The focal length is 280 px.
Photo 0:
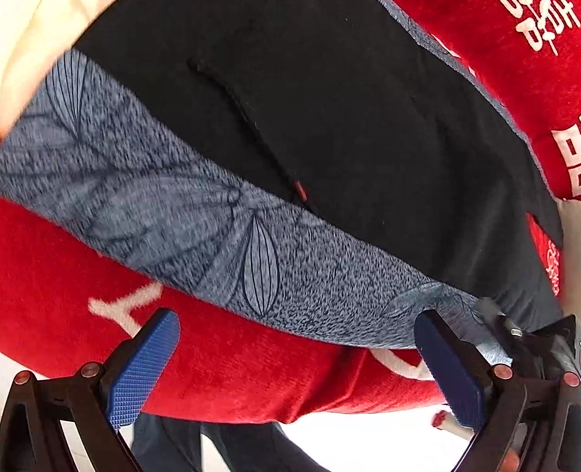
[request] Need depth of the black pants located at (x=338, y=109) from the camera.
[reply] 5.4 inches
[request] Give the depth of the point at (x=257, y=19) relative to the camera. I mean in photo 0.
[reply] 4.5 inches
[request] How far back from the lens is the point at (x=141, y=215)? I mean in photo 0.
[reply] 3.7 inches
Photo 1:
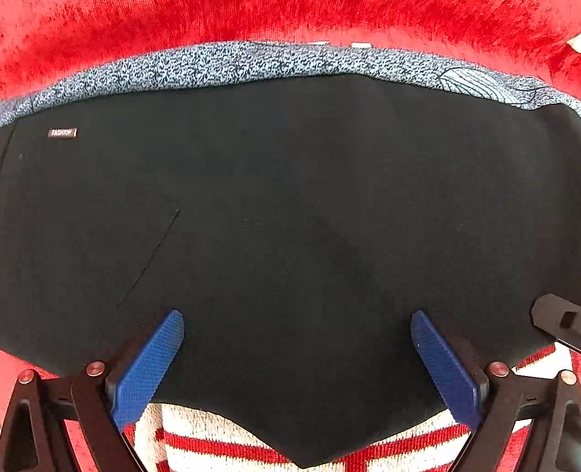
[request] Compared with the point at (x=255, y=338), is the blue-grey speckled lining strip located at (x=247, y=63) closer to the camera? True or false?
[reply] false
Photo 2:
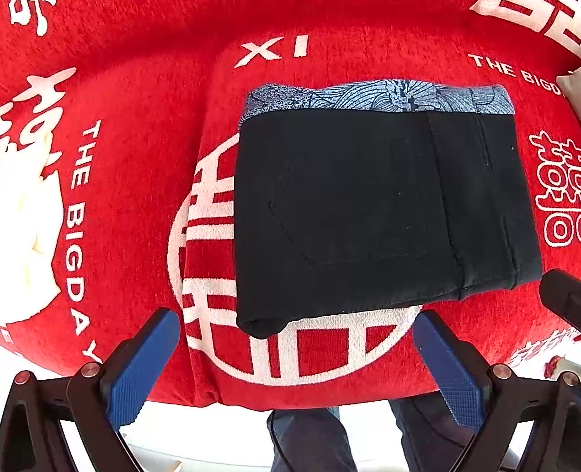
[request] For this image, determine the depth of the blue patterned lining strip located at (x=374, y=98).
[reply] 8.6 inches
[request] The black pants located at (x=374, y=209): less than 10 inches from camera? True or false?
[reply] true
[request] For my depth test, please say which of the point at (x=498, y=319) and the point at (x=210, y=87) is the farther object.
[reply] the point at (x=210, y=87)
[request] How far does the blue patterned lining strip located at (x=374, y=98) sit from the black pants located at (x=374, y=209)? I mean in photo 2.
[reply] 4.0 inches
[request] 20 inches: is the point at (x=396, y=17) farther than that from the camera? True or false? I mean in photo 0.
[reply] false
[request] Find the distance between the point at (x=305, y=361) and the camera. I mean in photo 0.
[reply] 6.5 inches
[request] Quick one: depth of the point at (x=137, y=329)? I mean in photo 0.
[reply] 4.6 inches
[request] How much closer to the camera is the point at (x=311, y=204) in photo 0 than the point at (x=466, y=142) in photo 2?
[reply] 3.0 inches
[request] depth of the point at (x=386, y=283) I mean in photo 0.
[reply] 6.0 inches
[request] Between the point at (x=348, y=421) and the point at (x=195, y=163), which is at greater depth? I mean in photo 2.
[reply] the point at (x=348, y=421)
